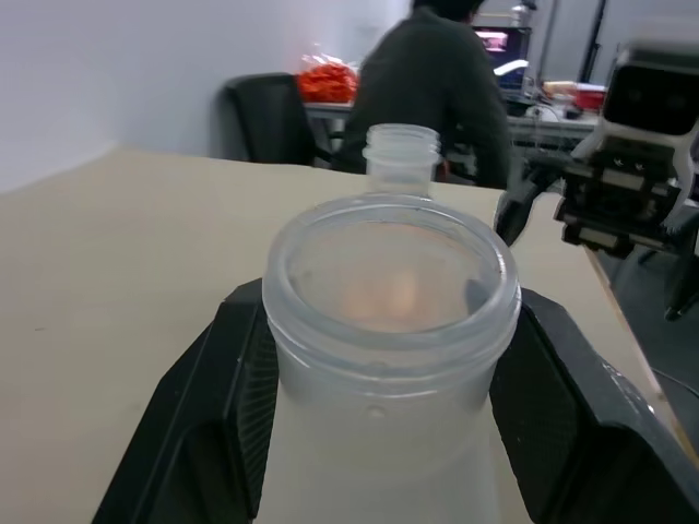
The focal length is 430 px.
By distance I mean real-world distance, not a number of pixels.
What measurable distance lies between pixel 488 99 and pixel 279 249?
0.955 m

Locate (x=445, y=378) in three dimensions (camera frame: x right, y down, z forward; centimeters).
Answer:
(1.5, 1.8, 6.7)

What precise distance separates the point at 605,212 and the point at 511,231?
0.060 m

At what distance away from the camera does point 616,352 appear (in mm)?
319

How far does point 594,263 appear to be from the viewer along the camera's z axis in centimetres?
43.0

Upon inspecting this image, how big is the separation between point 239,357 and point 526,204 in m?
0.200

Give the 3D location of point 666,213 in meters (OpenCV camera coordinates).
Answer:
(0.160, -0.025, 0.214)

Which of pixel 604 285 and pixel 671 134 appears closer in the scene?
pixel 671 134

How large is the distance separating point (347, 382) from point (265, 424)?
16mm

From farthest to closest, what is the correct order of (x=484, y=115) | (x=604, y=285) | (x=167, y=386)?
(x=484, y=115) → (x=604, y=285) → (x=167, y=386)

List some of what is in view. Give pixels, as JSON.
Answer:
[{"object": "bottle", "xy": [390, 326]}]

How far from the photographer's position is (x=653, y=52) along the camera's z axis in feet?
0.675

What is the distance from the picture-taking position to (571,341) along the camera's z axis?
0.219 ft

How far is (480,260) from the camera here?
0.265 ft

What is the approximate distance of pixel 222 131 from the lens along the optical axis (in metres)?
0.958

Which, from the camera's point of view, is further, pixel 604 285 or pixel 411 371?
pixel 604 285

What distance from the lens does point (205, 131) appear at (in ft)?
3.012

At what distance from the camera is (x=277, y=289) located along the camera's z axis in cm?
7.1
